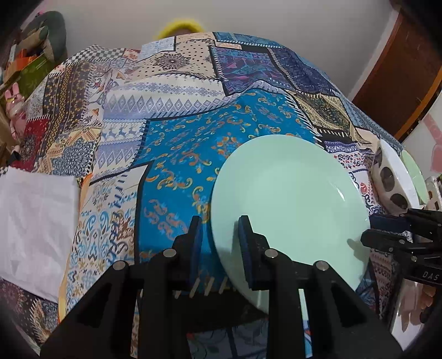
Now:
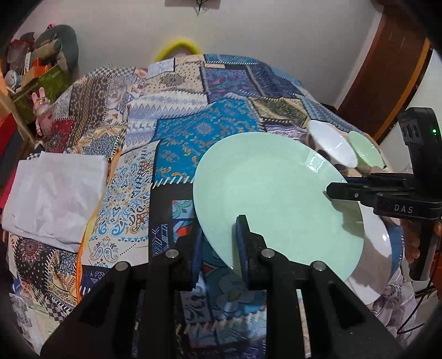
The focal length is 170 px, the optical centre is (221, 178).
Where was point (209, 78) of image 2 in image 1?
[223, 60]
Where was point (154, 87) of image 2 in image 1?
[146, 70]
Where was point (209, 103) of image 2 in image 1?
[227, 94]
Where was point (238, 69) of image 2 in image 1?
[258, 52]
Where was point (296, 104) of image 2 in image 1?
[336, 104]
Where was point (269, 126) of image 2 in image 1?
[329, 144]
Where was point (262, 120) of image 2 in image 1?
[318, 133]
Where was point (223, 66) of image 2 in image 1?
[239, 47]
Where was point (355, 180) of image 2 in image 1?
moved
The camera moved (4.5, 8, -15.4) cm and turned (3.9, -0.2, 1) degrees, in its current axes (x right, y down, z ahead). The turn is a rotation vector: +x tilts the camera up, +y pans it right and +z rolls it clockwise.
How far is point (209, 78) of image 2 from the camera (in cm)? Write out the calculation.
Same point in image 1: (223, 60)
Lens distortion: too large to triangulate
Depth ~ 56.8 cm
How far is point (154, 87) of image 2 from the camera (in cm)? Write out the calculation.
Same point in image 1: (146, 70)
Lens distortion: too large to triangulate
Depth ~ 50.7 cm
